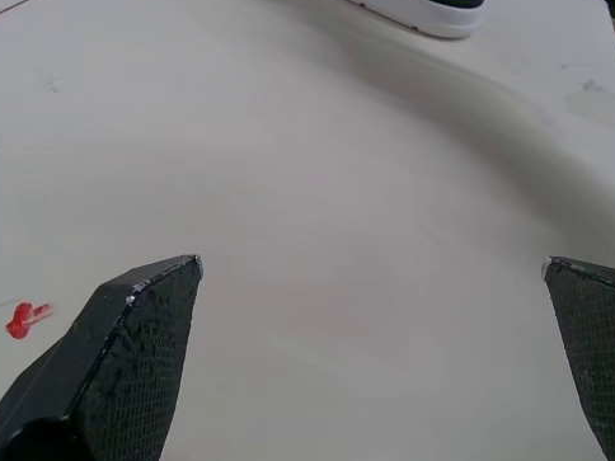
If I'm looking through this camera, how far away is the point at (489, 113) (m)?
~0.321 m
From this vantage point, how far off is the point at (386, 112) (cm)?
~29.3 cm
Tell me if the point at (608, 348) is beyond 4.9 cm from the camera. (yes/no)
yes
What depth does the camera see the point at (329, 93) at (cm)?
~29.4 cm
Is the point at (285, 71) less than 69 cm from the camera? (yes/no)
yes
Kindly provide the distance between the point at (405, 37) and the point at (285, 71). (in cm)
~11.9 cm
